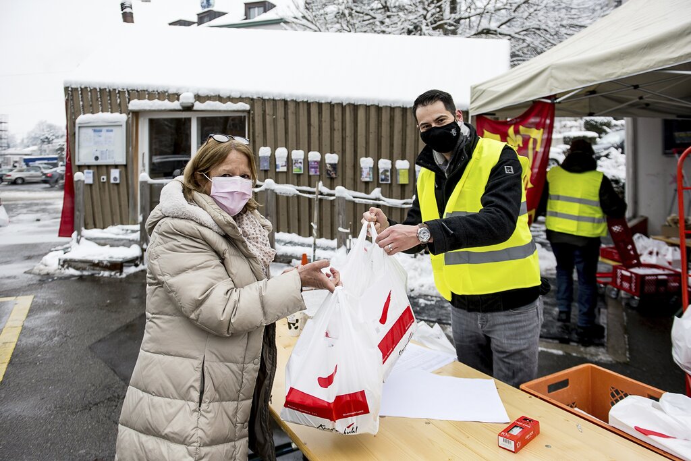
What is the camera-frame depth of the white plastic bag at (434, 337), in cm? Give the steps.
Edge pixels: (411, 337), (456, 352)
Actual size across the line of sight ≈ 24.6 cm
Size in the image = sqrt((456 - 411)^2 + (352 - 337)^2) = 47 px
Focal length ≈ 480 px
Distance from the camera = focal length * actual size / size in the image = 480 * 24.6 / 47 = 251.2 cm
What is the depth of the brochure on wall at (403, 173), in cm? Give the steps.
Edge pixels: (402, 159), (402, 184)
Actual size across the line of sight ≈ 41.6 cm
Size in the image = 184 - 159 = 25 px
Distance from the camera = focal length * actual size / size in the image = 480 * 41.6 / 25 = 798.7 cm
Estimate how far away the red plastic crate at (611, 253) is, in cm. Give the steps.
Edge pixels: (600, 254), (618, 254)
Actual size across the line of sight ≈ 25.0 cm
Size in the image = 618 - 600 = 18 px
Distance from the camera = focal length * actual size / size in the image = 480 * 25.0 / 18 = 666.7 cm
